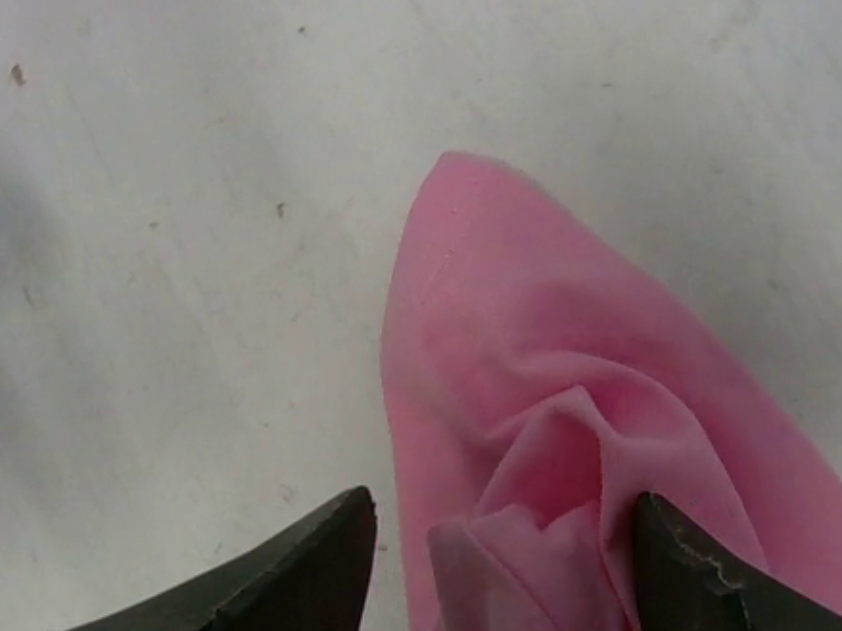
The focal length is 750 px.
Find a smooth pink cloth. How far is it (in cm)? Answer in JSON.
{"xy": [557, 390], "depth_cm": 16.0}
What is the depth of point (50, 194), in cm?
22.7
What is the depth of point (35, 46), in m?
0.23
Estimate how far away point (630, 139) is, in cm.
17.4
